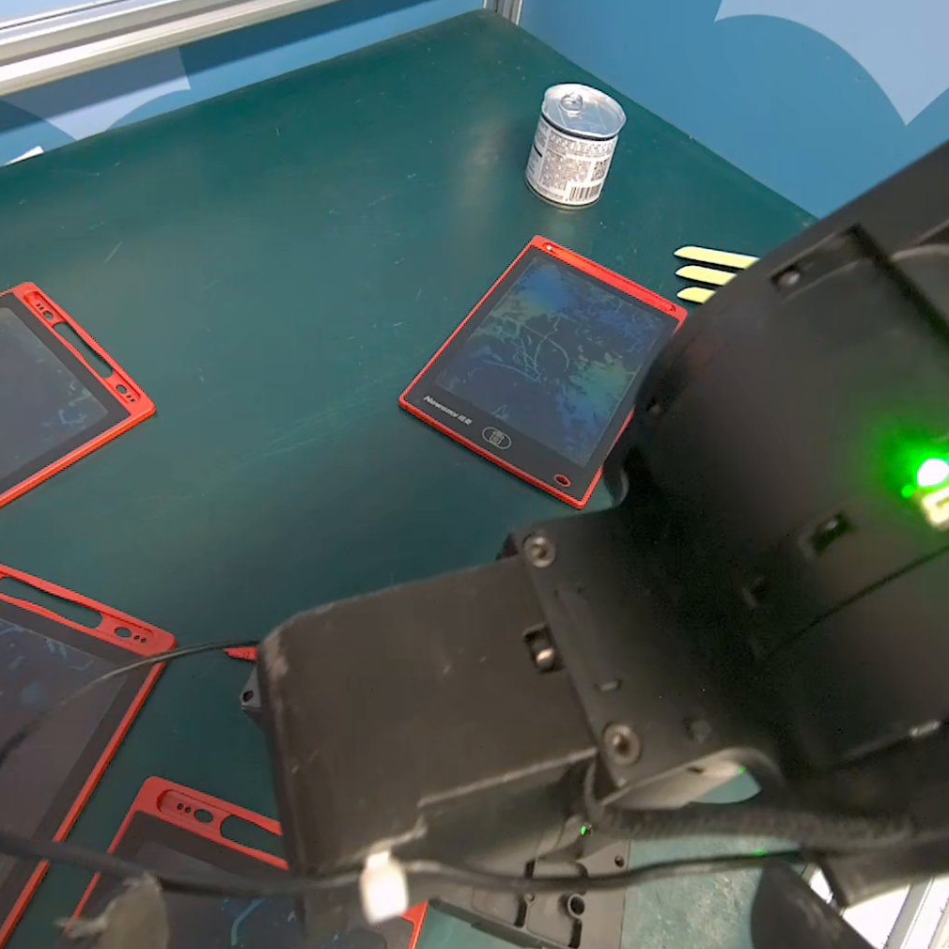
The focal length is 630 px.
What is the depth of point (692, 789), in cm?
10.9
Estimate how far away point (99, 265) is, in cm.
44.7
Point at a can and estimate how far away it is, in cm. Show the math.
Pixel: (581, 116)
Edges: (536, 133), (612, 158)
Size in pixels = √((612 − 536)² + (158 − 133)²) = 80 px
Physical size ≈ 6.8 cm
Depth = focal length × physical size / size in pixels = 630 × 6.8 / 80 = 53.5 cm
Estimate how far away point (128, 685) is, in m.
0.312
